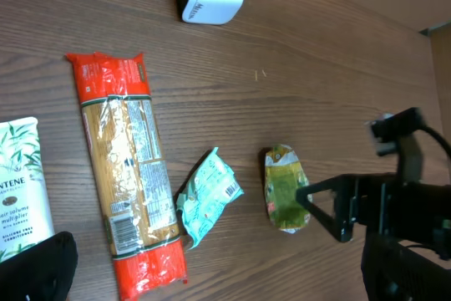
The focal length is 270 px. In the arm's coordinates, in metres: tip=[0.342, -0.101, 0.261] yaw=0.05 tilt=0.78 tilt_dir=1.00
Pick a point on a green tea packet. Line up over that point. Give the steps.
Green tea packet: pixel (285, 175)
Going straight down, the gripper lands at: (104, 208)
Gap right in the picture ~ 0.248 m
Gap up in the picture ~ 0.048 m
Picture right, in the arm's axes = (cos(yaw), sin(yaw)) = (cos(0.05), sin(0.05)) = (0.999, 0.050)
Picture up, in the arm's axes = (-sin(yaw), cos(yaw)) = (-0.050, 0.999)
Move = gap right * picture right + gap up * picture up = 0.248 * (0.999, 0.050) + 0.048 * (-0.050, 0.999) = (0.245, 0.060) m
Goal = tip + move = (0.342, -0.101) + (0.245, 0.060) = (0.587, -0.041) m
Distance to move = sqrt(0.245**2 + 0.060**2) = 0.252 m
Lined up before moving (within 0.02 m)? 0.252 >= 0.02, so no
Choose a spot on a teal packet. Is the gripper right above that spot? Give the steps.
Teal packet: pixel (212, 189)
Going straight down, the gripper lands at: (104, 208)
Gap right in the picture ~ 0.138 m
Gap up in the picture ~ 0.025 m
Picture right, in the arm's axes = (cos(yaw), sin(yaw)) = (cos(0.05), sin(0.05)) = (0.999, 0.050)
Picture up, in the arm's axes = (-sin(yaw), cos(yaw)) = (-0.050, 0.999)
Move = gap right * picture right + gap up * picture up = 0.138 * (0.999, 0.050) + 0.025 * (-0.050, 0.999) = (0.137, 0.032) m
Goal = tip + move = (0.342, -0.101) + (0.137, 0.032) = (0.479, -0.069) m
Distance to move = sqrt(0.137**2 + 0.032**2) = 0.141 m
Lined up (within 0.02 m)? 0.141 >= 0.02, so no
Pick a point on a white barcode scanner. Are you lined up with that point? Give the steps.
White barcode scanner: pixel (203, 12)
Going straight down, the gripper lands at: (104, 208)
Gap right in the picture ~ 0.115 m
Gap up in the picture ~ 0.283 m
Picture right, in the arm's axes = (cos(yaw), sin(yaw)) = (cos(0.05), sin(0.05)) = (0.999, 0.050)
Picture up, in the arm's axes = (-sin(yaw), cos(yaw)) = (-0.050, 0.999)
Move = gap right * picture right + gap up * picture up = 0.115 * (0.999, 0.050) + 0.283 * (-0.050, 0.999) = (0.101, 0.288) m
Goal = tip + move = (0.342, -0.101) + (0.101, 0.288) = (0.443, 0.187) m
Distance to move = sqrt(0.101**2 + 0.288**2) = 0.305 m
Lined up (within 0.02 m)? 0.305 >= 0.02, so no
